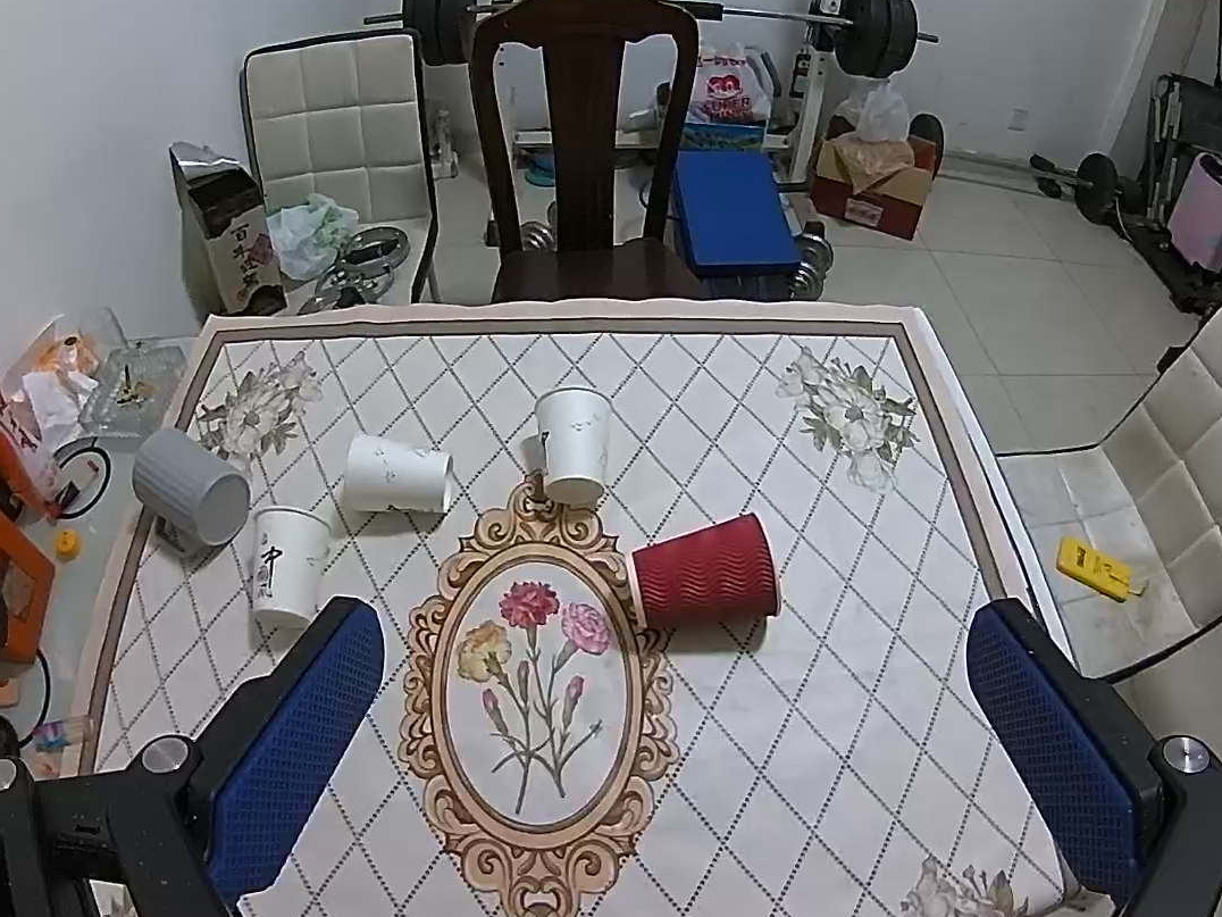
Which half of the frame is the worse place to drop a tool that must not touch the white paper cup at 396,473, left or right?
left
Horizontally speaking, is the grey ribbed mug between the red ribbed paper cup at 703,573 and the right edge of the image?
no
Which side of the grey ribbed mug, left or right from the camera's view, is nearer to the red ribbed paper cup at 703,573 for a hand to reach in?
right
